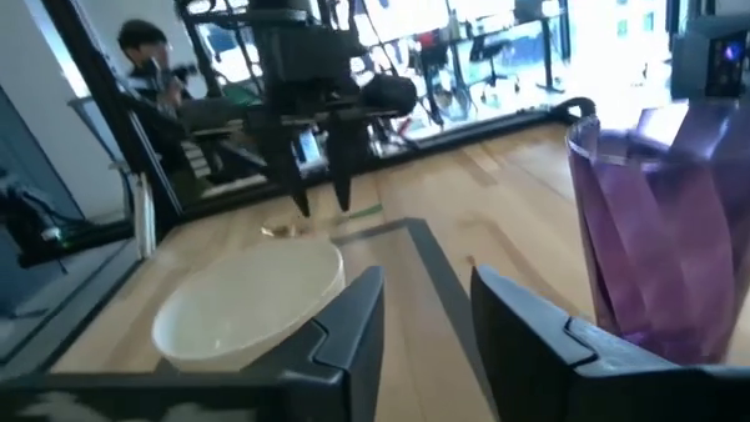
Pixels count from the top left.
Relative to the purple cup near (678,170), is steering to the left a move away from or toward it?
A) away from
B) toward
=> A)
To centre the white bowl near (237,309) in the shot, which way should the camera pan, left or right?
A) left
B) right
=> A)
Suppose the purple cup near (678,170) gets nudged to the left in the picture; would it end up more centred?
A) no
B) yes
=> B)
